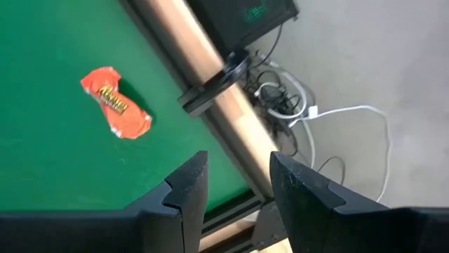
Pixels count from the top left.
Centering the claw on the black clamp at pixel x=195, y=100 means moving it four centimetres to the left and zero centimetres up.
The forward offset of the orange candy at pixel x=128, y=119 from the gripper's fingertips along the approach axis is twelve centimetres.
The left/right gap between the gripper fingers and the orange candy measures ten centimetres to the left.
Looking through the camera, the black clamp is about twenty-one centimetres away.
